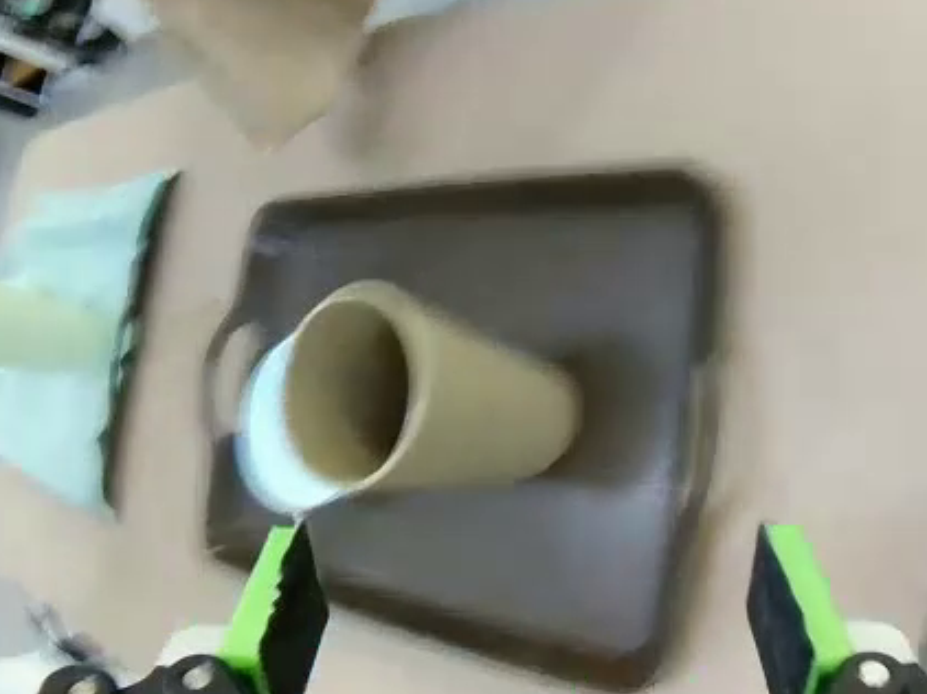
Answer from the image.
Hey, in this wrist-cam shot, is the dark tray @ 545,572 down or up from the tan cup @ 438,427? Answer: Down
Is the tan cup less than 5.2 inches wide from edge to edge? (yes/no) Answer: Yes
